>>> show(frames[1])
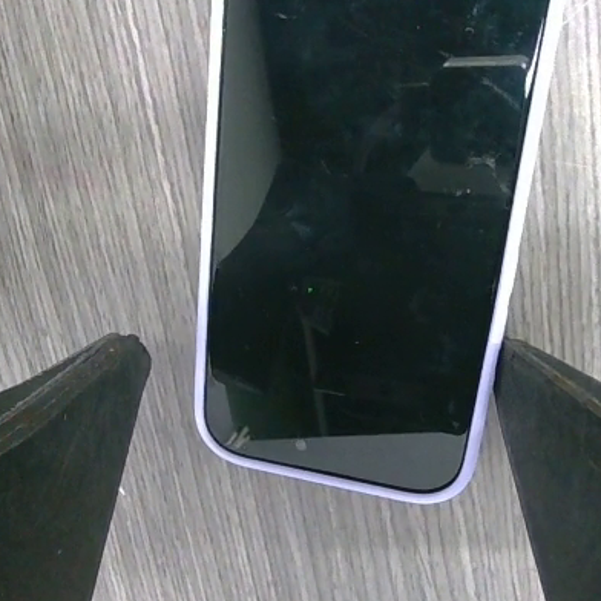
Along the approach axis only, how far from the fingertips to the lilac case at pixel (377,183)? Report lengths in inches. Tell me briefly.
About 0.9 inches, forward only.
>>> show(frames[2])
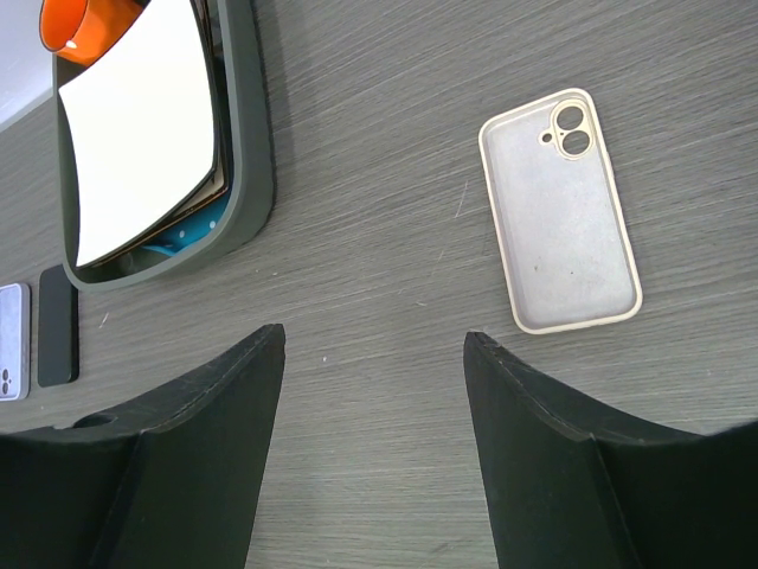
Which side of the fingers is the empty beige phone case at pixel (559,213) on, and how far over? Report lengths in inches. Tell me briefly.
Probably 4.7 inches right.
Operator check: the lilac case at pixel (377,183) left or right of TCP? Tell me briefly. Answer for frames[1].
My answer: right.
